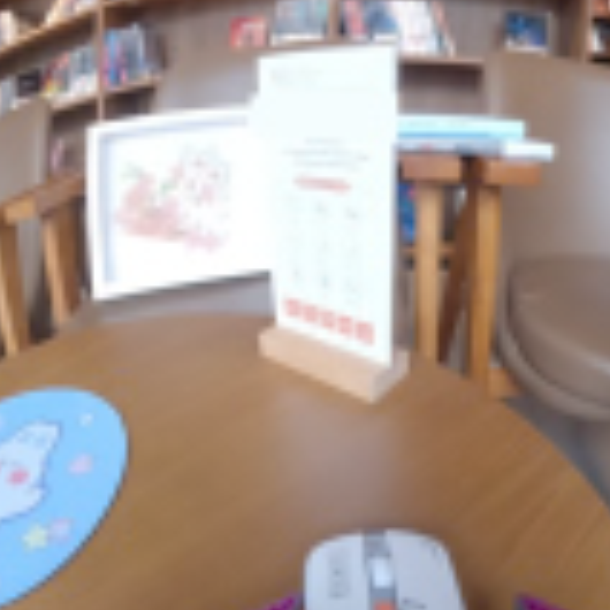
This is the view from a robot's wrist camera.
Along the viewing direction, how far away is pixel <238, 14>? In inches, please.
About 70.3 inches.
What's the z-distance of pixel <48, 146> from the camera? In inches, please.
About 37.7 inches.
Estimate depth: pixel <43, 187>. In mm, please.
About 784 millimetres.
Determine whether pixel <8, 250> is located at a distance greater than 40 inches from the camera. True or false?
False.
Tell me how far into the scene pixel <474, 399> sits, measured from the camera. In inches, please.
About 12.1 inches.
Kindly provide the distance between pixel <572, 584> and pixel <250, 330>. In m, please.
About 0.307 metres.
